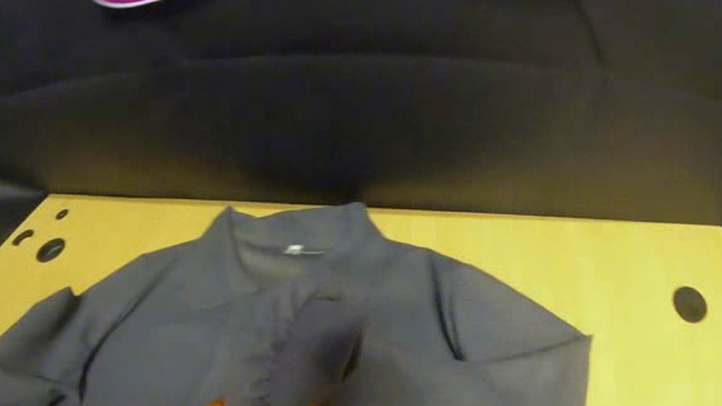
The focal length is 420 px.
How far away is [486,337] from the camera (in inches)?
12.99

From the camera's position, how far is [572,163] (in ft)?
1.234

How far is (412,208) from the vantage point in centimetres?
48.9

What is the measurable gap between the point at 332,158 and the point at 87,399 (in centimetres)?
36.7

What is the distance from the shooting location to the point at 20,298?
1.276ft

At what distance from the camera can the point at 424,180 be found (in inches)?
17.01

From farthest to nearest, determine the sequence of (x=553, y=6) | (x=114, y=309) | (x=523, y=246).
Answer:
(x=523, y=246)
(x=114, y=309)
(x=553, y=6)

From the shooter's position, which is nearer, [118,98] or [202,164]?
[118,98]

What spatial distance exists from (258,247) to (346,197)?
123 mm

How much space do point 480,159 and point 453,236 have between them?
4.46 inches

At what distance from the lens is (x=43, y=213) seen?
549 millimetres

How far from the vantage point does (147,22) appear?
254 mm

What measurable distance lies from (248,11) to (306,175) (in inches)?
8.91

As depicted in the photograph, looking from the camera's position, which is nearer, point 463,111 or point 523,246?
point 463,111

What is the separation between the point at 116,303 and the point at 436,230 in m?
0.376

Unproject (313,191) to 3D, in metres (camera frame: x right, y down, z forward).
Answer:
(-0.055, -0.016, 0.473)

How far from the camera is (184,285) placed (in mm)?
407

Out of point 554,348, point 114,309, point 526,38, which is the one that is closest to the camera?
point 526,38

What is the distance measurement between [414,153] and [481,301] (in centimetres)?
17.1

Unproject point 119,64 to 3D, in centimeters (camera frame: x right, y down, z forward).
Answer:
(-20.4, -14.5, 29.3)

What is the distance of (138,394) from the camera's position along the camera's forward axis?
0.286 metres

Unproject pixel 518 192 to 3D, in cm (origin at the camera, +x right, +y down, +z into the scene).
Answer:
(17.8, -1.5, 43.2)

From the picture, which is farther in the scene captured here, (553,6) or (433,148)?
(433,148)
